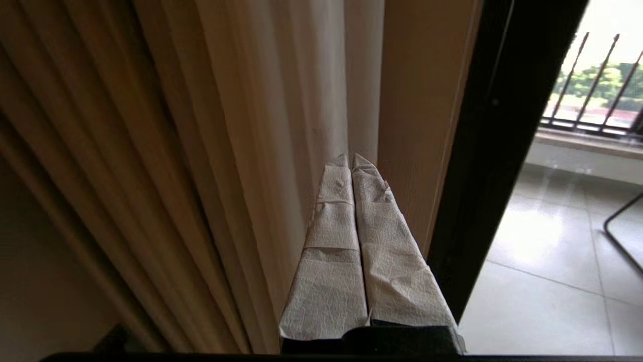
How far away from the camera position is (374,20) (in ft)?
1.14

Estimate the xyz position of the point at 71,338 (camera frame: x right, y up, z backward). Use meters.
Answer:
(-0.596, -0.349, -0.771)

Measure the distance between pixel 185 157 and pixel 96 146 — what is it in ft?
0.37

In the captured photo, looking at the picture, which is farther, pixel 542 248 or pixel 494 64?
pixel 542 248

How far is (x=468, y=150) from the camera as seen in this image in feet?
1.78

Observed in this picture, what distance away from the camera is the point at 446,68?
0.39 m

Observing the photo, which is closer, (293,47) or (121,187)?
(293,47)

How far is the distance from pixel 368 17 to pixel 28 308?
855 mm

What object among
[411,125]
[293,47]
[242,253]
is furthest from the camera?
[242,253]

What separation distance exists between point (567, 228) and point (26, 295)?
2061 mm

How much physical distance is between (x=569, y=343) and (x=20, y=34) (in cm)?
172.5

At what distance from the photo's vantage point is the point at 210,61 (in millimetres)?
338

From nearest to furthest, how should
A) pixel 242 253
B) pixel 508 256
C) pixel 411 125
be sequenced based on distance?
1. pixel 411 125
2. pixel 242 253
3. pixel 508 256

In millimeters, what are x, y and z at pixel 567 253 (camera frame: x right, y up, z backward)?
(1142, -294, -1525)

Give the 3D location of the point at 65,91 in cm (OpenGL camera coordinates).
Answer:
(-31.0, 11.9, -38.9)

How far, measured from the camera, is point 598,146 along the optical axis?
5.761ft

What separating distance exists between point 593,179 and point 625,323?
2.852 ft

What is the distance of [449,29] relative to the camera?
0.37 meters

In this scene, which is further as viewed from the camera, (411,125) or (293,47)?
(411,125)

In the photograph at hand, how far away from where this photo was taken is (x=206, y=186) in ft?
1.70

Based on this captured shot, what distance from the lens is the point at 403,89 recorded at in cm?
43.1

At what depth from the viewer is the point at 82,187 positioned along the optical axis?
0.52 meters

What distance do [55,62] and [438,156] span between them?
1.593 ft
